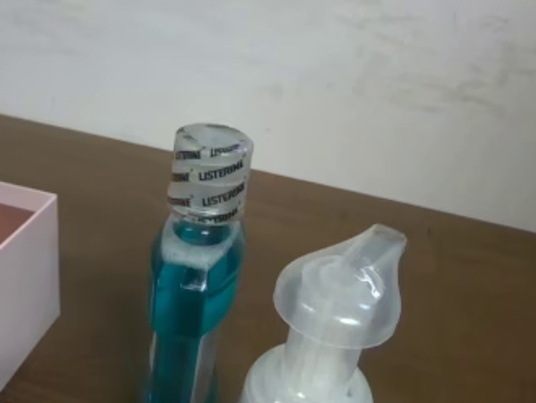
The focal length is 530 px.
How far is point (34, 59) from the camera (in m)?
0.613
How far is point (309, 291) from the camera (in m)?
0.149
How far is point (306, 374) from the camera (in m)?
0.156
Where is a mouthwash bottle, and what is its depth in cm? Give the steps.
Location: (200, 242)
Opposite edges: (151, 295), (228, 310)
Apparent size = √((228 - 151)² + (310 - 295)²) = 78 px
Actual size ≈ 3.2 cm
Distance = focal length × actual size / apparent size = 530 × 3.2 / 78 = 21.7 cm
